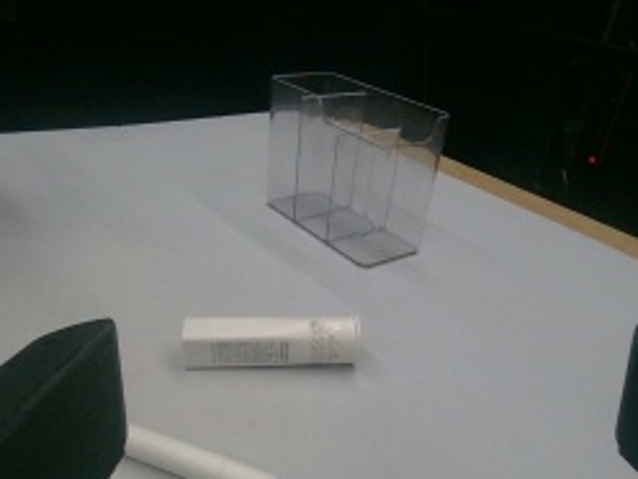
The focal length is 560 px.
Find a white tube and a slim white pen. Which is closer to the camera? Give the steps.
White tube: pixel (225, 341), depth ≈ 27.3 cm
Slim white pen: pixel (207, 467), depth ≈ 21.6 cm
Comparison: 21.6 < 27.3
Closer to the camera: slim white pen
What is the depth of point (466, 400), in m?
0.283
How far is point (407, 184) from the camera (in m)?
0.370
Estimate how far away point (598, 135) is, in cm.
210.4
